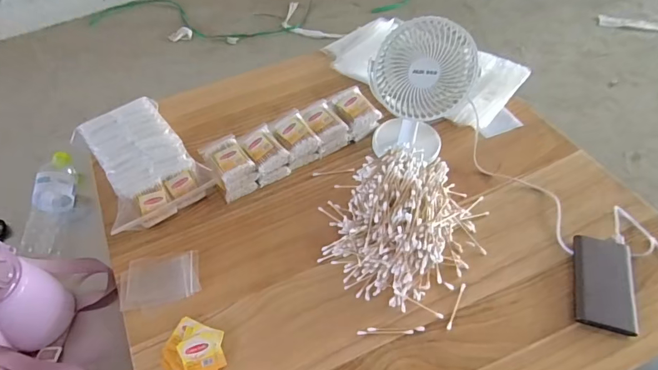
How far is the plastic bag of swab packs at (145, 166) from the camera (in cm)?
68.9
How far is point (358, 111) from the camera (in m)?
0.722
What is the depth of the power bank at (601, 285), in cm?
55.4
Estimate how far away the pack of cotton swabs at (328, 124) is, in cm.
73.5
